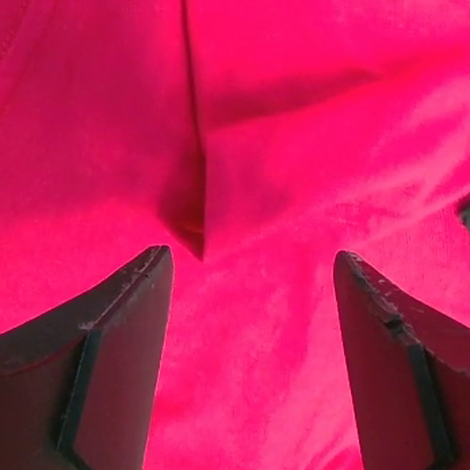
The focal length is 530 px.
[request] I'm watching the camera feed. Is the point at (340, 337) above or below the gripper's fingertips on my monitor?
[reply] below
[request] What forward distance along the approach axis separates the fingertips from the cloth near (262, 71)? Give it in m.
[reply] 0.060 m
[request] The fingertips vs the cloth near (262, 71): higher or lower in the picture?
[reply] lower
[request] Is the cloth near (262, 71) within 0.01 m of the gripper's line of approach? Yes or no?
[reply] no
